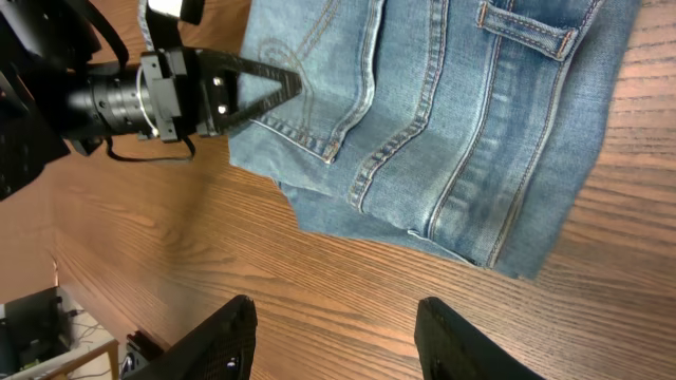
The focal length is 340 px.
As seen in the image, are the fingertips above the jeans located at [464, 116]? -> No.
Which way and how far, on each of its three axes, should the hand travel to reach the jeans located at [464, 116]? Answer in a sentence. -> For the jaws to reach the jeans located at [464, 116], they need to travel 9 centimetres right, 2 centimetres up and 16 centimetres forward.
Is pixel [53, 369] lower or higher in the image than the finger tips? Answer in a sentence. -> Pixel [53, 369] is lower in the image.
